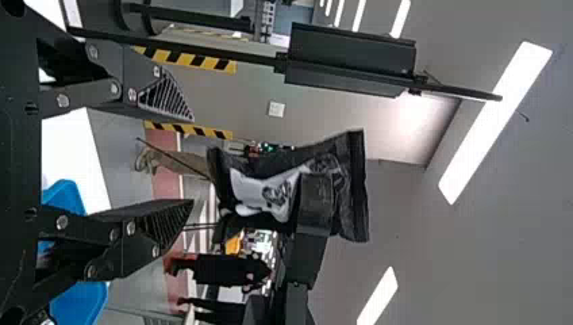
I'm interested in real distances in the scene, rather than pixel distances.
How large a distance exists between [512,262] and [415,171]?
4.622 feet

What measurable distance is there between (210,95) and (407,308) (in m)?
2.762

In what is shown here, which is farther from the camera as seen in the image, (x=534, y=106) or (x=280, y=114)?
(x=280, y=114)

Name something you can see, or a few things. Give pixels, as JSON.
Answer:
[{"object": "black packet", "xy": [270, 194]}]

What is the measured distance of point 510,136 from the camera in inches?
75.39

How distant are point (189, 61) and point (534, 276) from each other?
8.758ft

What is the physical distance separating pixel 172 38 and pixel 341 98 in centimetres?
155.2

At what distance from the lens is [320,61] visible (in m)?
1.589

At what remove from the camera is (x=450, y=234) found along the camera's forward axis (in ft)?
7.786

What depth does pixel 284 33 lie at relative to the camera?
12.398 metres

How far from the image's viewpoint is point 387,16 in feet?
14.698

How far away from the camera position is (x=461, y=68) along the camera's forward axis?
2.542 meters

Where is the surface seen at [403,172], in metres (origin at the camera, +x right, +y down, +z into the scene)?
(1.336, 0.129, 3.347)

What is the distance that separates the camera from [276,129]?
2629mm

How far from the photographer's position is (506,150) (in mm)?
1934

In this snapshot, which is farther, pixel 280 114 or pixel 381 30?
pixel 381 30

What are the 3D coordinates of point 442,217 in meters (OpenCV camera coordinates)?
(1.345, 0.483, 2.512)

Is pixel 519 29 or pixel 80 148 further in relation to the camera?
pixel 519 29
